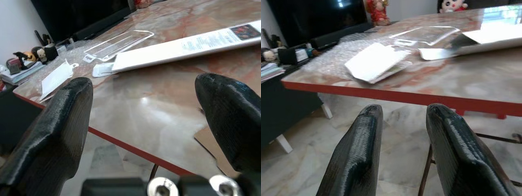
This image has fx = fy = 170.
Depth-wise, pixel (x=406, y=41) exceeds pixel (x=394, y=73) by fourteen centimetres.
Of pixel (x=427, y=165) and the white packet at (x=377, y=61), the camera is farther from pixel (x=427, y=165).
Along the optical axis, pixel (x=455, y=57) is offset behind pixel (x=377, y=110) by twenty-two centimetres.
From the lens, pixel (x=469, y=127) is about seven centimetres away.
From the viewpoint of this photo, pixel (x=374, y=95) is twenty-six centimetres away.
